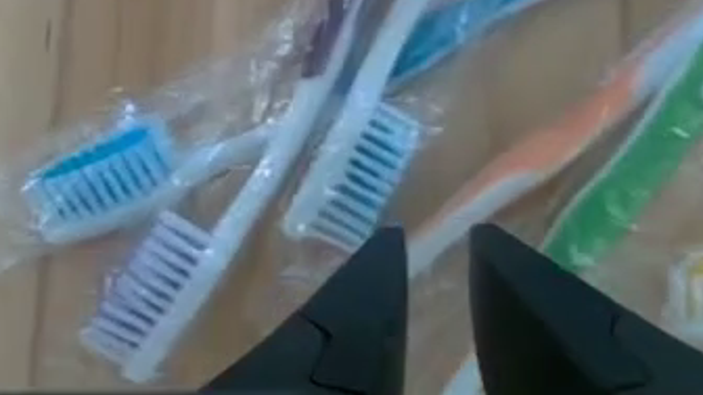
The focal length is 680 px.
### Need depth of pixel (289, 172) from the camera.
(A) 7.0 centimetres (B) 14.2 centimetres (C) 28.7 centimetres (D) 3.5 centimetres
B

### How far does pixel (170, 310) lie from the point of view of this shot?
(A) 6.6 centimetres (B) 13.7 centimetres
B

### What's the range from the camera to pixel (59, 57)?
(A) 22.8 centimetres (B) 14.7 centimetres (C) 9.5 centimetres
B

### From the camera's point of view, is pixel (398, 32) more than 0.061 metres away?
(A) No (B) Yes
B

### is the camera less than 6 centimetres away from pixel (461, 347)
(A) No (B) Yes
A

